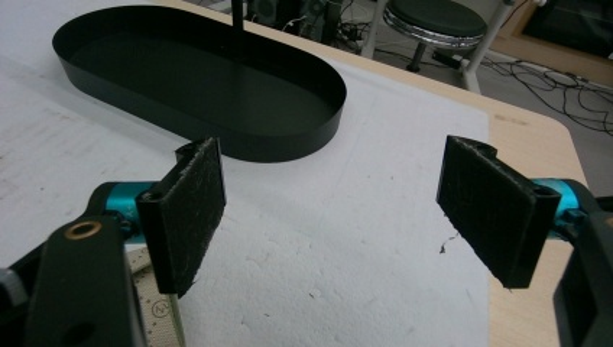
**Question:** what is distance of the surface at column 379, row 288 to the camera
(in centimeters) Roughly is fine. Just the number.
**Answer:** 20

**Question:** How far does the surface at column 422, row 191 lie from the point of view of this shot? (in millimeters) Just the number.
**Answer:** 264

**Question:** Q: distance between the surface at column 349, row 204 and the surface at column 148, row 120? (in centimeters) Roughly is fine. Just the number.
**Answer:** 19

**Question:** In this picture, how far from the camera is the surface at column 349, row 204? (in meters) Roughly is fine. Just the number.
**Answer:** 0.24

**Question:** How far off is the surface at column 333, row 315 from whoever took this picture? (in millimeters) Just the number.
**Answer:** 184

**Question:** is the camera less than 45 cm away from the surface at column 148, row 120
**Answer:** yes

